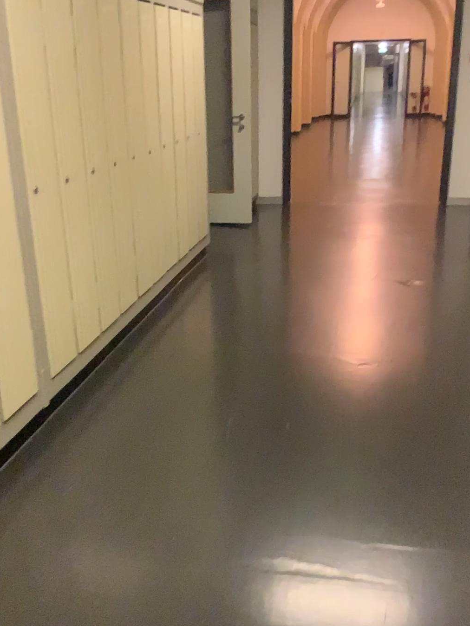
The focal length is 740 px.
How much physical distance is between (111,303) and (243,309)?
100cm

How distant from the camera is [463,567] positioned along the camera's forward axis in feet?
7.11

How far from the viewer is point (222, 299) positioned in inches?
190

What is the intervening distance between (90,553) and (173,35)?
364cm

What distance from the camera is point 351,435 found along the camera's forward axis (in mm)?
2975

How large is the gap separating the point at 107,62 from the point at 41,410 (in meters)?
1.73

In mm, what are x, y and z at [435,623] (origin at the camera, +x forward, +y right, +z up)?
(1943, 532, -825)

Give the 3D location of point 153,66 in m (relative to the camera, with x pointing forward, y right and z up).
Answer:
(4.42, -0.48, 1.44)

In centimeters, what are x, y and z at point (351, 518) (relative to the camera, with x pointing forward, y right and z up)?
(242, 38, -68)

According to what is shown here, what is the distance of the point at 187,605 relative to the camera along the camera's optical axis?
2027 mm

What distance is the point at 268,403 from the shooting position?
10.7 ft

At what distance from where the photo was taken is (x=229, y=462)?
9.16 ft

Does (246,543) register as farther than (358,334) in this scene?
No

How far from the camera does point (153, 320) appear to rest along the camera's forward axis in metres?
4.40

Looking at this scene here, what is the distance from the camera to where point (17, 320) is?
9.26ft

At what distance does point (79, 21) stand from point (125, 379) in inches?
64.1

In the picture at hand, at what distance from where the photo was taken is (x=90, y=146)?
3.49 metres

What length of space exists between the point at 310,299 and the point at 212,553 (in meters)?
2.68

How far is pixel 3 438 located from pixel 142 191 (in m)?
1.98
